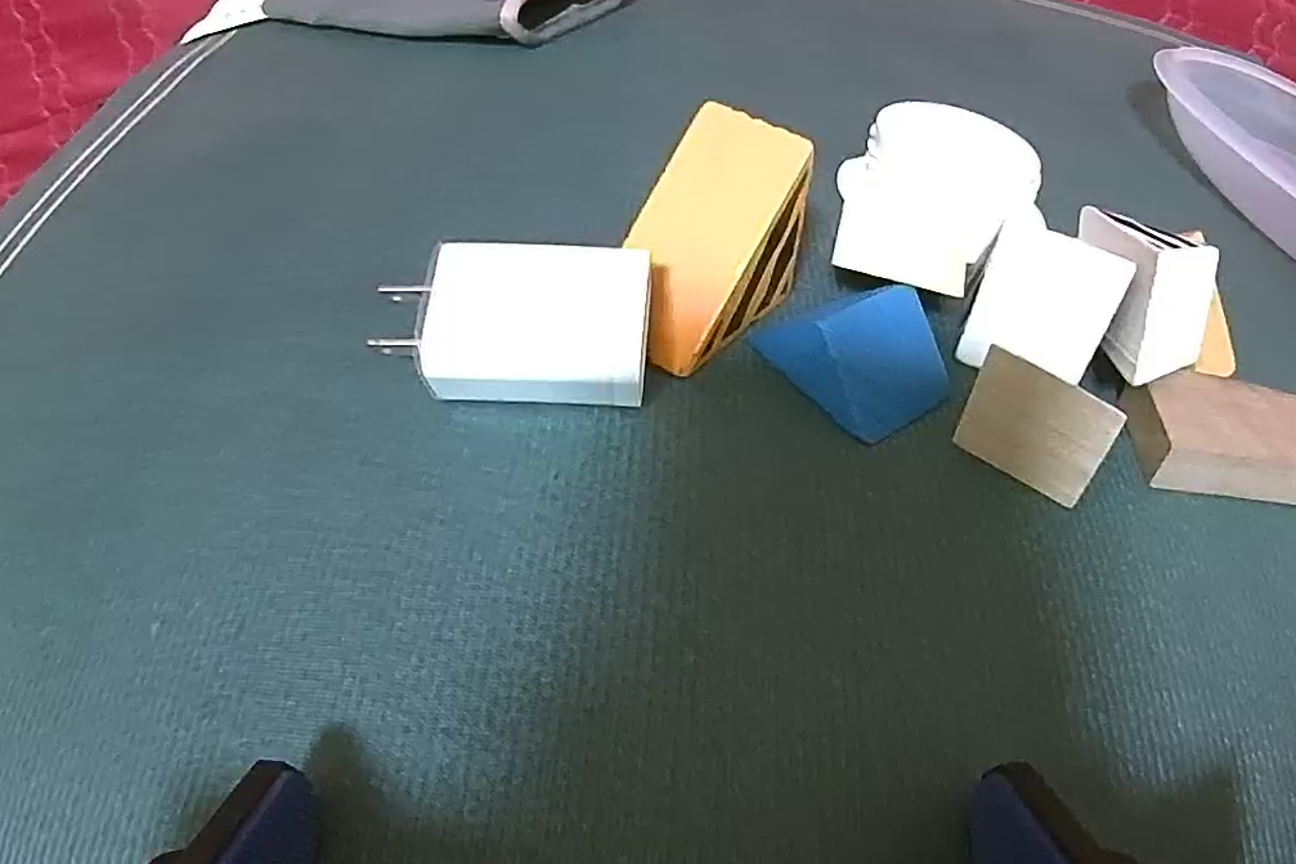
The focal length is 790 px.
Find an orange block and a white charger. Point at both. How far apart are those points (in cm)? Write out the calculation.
Orange block: pixel (723, 216), depth: about 15.5 cm
White charger: pixel (516, 321), depth: about 13.8 cm
Offset across the image: about 4.8 cm
Depth offset = 15.5 - 13.8 = 1.7 cm
Straight-line distance = sqrt(offset across the image^2 + depth offset^2) = sqrt(4.8^2 + 1.7^2) = 5.1 cm
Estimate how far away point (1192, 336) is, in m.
0.144
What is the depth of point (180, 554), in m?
0.134
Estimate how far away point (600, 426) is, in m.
0.153
